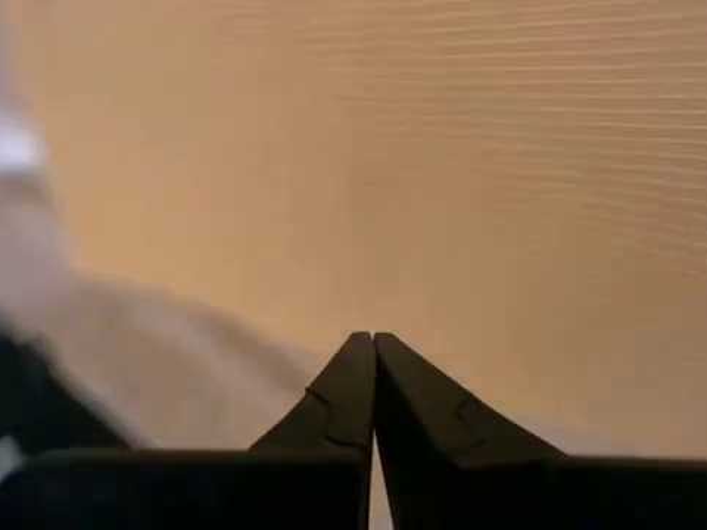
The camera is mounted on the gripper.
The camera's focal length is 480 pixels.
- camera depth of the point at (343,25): 149mm.
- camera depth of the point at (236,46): 172mm.
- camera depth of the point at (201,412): 290mm.
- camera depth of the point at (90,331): 326mm.
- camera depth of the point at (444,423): 66mm.
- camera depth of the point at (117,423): 365mm.
